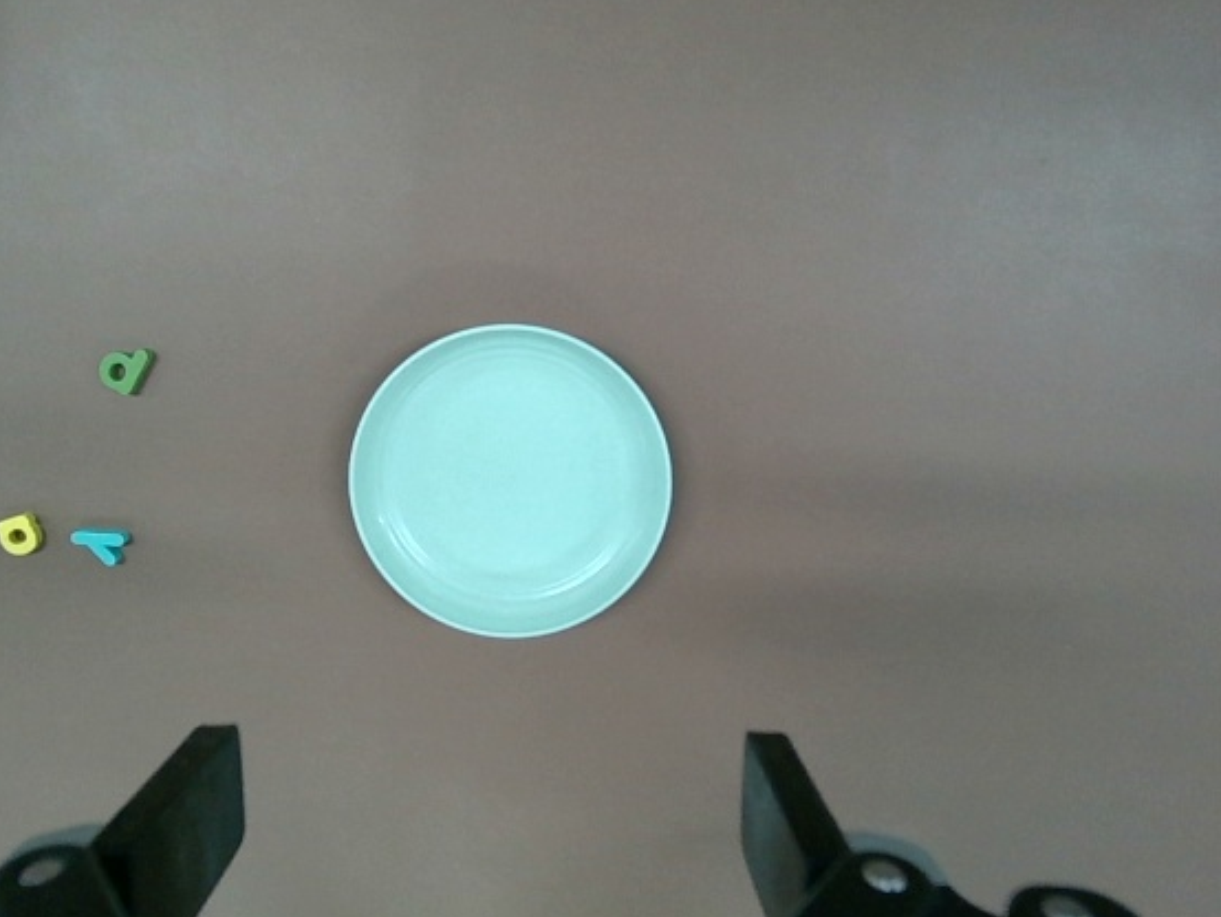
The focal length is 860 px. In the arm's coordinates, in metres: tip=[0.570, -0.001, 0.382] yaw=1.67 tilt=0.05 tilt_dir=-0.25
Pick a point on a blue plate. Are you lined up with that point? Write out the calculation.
Blue plate: pixel (510, 457)
Spot straight below the gripper: (544, 435)
Error right in the image ≈ -0.022 m
Error up in the image ≈ -0.014 m
Image right, in the arm's axes = (cos(yaw), sin(yaw)) = (cos(1.67), sin(1.67)) = (-0.099, 0.995)
Image up, in the arm's axes = (-sin(yaw), cos(yaw)) = (-0.995, -0.099)
Move = error right · image right + error up · image up = -0.022 · (-0.099, 0.995) + (-0.014) · (-0.995, -0.099) = (0.016, -0.021) m
Goal = tip + move = (0.570, -0.001) + (0.016, -0.021) = (0.586, -0.022) m
Length of the move = √(0.016² + (-0.021)²) = 0.026 m
Lined up (within 0.02 m)? 0.026 ≥ 0.02, so no
